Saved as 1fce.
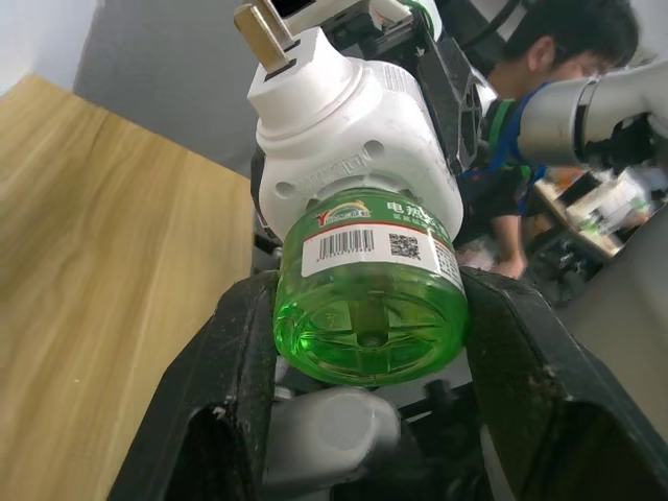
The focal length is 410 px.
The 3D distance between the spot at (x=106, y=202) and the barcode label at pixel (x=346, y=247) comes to 0.390 metres.
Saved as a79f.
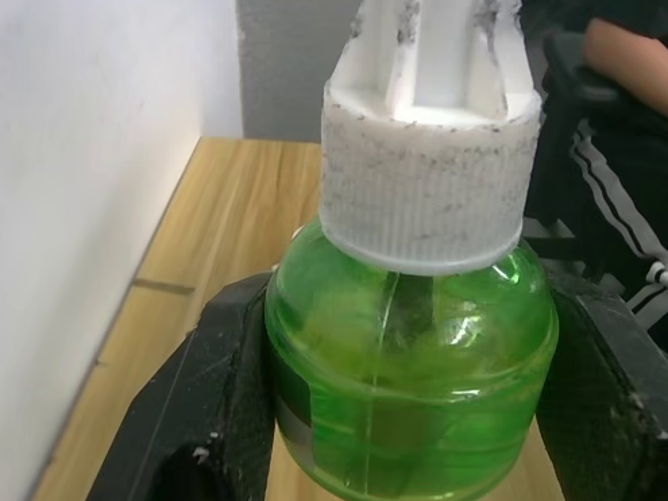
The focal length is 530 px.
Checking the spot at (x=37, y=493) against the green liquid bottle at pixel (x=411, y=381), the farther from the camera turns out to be the spot at (x=37, y=493).
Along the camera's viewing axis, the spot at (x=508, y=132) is 0.054 metres out.
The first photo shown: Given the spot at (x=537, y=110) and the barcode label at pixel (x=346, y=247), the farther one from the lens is the spot at (x=537, y=110).
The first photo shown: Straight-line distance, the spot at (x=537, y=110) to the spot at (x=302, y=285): 0.296 metres.
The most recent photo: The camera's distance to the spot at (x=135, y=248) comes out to 0.396 metres.
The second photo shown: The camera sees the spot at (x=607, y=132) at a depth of 0.820 metres.
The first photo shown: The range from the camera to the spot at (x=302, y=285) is 0.079 metres.
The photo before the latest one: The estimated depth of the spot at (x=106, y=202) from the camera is 0.396 metres.
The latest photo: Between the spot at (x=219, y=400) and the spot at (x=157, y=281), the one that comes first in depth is the spot at (x=219, y=400).
